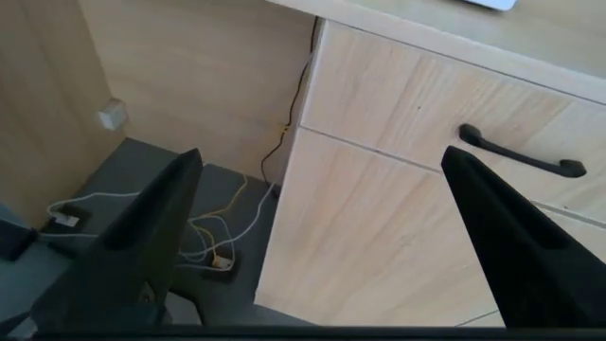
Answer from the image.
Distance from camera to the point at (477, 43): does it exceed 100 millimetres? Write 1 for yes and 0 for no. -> 1
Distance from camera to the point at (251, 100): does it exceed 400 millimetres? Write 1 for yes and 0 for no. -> 1
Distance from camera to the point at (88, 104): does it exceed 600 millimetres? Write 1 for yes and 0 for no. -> 1
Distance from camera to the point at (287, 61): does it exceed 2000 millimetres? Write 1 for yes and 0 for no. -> 0
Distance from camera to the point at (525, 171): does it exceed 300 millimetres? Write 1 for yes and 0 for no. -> 1
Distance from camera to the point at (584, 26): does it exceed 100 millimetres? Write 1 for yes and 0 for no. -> 1
